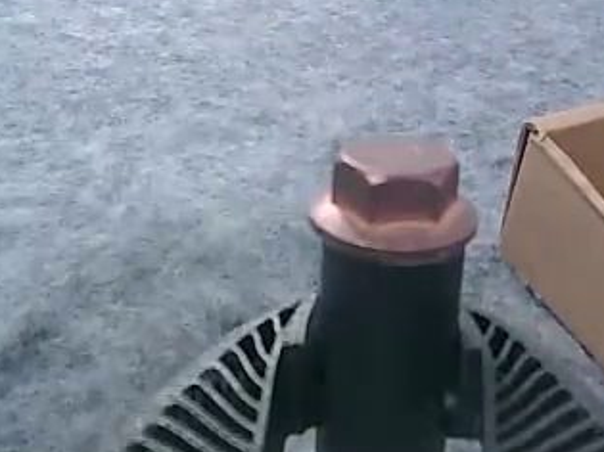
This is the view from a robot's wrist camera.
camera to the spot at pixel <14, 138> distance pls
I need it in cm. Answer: approximately 28.5 cm
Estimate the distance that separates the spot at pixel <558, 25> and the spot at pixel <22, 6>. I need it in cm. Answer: approximately 23.8 cm
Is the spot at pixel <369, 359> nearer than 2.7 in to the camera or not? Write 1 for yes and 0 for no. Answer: 0
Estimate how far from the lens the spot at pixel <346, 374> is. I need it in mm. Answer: approximately 113 mm
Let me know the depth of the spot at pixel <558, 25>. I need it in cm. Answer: approximately 39.8 cm
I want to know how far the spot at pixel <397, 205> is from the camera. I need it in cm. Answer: approximately 10.2 cm
